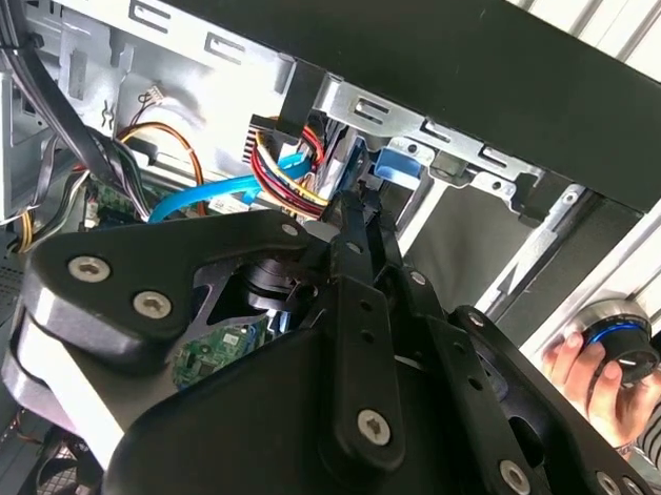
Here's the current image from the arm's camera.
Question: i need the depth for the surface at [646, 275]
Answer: Approximately 37.6 centimetres.

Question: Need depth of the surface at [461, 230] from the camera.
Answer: Approximately 26.0 centimetres.

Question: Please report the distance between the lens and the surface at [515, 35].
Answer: Approximately 11.5 centimetres.

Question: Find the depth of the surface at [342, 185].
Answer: Approximately 17.1 centimetres.

